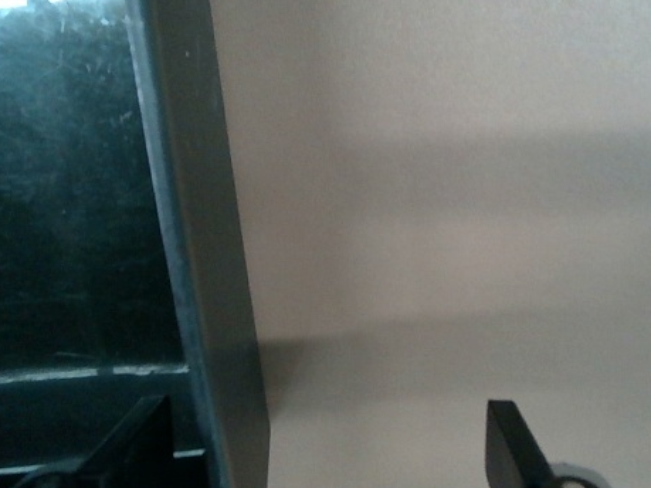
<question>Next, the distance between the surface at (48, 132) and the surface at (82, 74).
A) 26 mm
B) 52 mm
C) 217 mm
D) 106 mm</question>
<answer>A) 26 mm</answer>
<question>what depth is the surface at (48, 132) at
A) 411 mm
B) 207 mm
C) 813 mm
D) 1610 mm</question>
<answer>B) 207 mm</answer>
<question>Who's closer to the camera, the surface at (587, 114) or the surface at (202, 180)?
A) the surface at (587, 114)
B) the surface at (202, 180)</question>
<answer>B) the surface at (202, 180)</answer>
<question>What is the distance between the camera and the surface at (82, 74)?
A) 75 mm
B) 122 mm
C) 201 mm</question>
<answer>C) 201 mm</answer>
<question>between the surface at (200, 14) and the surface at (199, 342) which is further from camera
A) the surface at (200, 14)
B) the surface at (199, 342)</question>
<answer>A) the surface at (200, 14)</answer>
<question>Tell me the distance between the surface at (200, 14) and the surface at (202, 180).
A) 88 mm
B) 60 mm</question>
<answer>B) 60 mm</answer>
